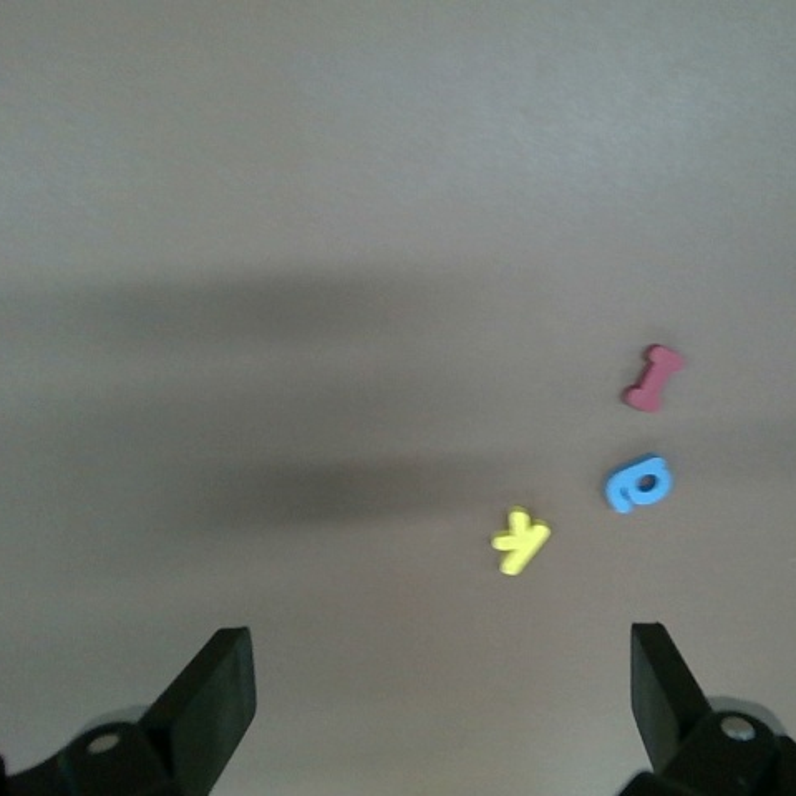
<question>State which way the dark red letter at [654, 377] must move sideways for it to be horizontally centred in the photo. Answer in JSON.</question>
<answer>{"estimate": "left"}</answer>
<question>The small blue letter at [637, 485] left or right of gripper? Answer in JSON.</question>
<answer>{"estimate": "right"}</answer>
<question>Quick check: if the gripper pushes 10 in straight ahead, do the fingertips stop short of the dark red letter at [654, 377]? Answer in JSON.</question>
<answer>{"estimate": false}</answer>
